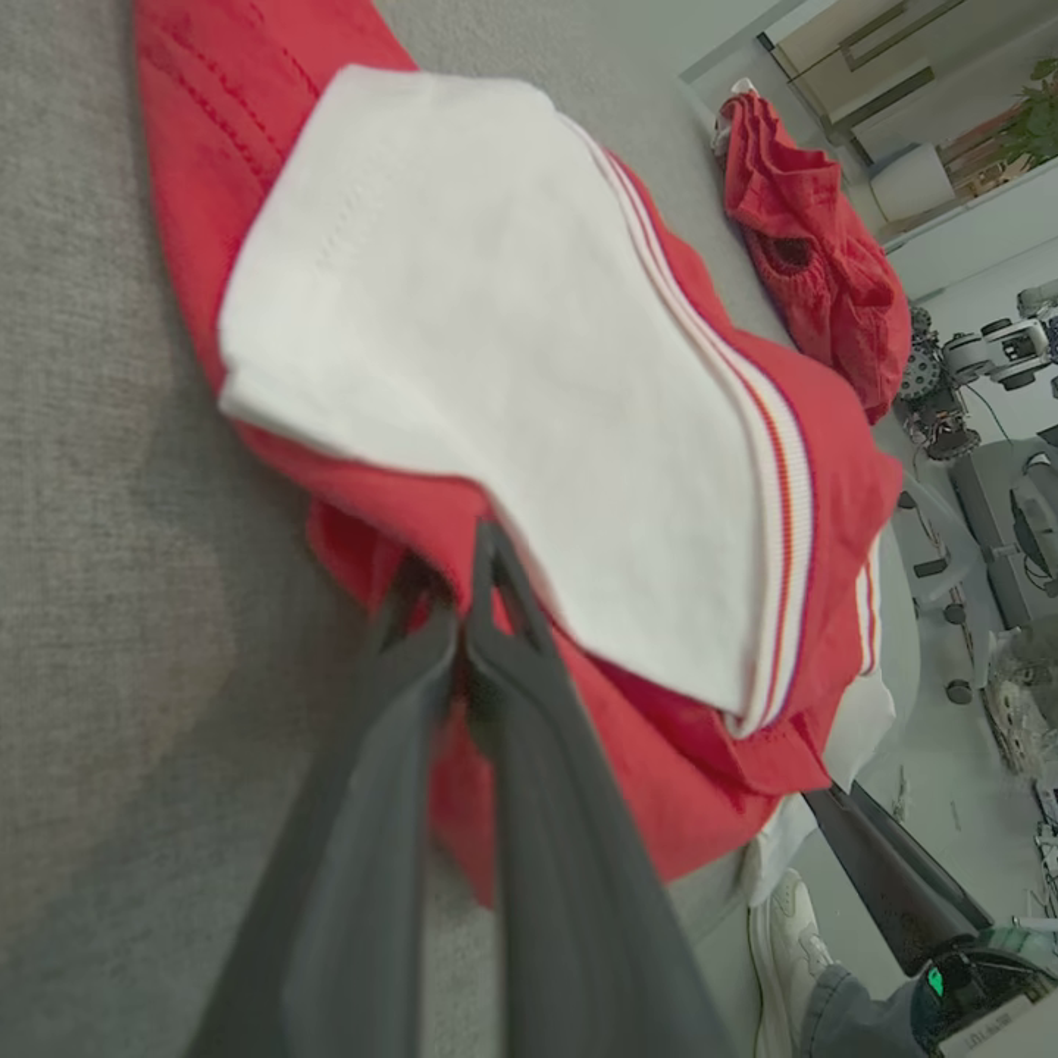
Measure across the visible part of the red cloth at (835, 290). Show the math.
Real size ≈ 18.6 cm
Opposite edges: (734, 99), (893, 398)
Size in the image = √((893 - 734)² + (398 - 99)²) = 339 px
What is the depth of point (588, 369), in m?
0.13
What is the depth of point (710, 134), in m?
0.40
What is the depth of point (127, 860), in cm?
9.4
